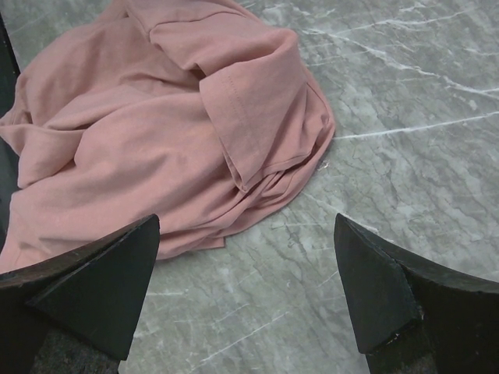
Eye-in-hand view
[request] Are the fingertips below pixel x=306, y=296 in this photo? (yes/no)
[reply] no
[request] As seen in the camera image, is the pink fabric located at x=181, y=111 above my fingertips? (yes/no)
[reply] yes
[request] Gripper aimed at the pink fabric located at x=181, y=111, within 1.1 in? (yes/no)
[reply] no
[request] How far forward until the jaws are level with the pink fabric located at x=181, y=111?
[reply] 0.112 m
